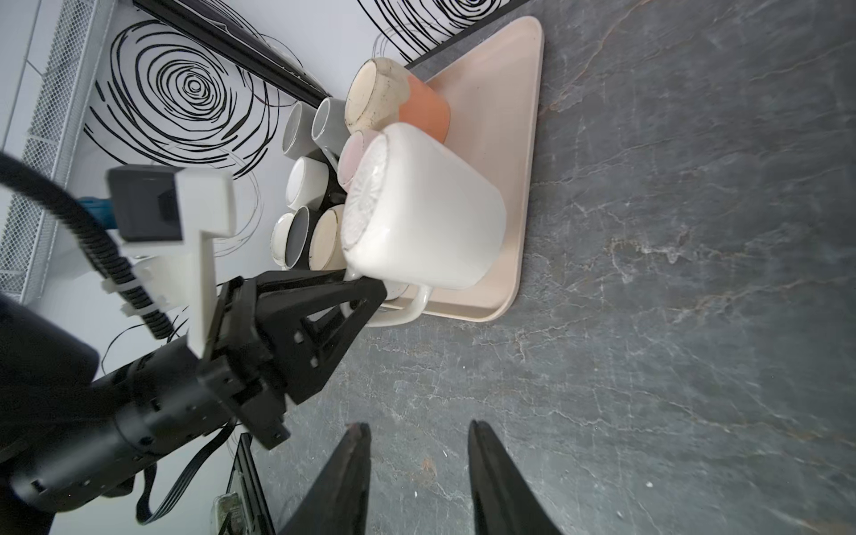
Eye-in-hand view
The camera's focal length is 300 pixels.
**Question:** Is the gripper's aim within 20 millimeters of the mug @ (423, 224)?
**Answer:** no

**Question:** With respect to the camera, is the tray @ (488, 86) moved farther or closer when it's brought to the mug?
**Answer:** closer

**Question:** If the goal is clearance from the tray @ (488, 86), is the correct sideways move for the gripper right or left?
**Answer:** left

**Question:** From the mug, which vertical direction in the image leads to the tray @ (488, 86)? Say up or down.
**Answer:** up

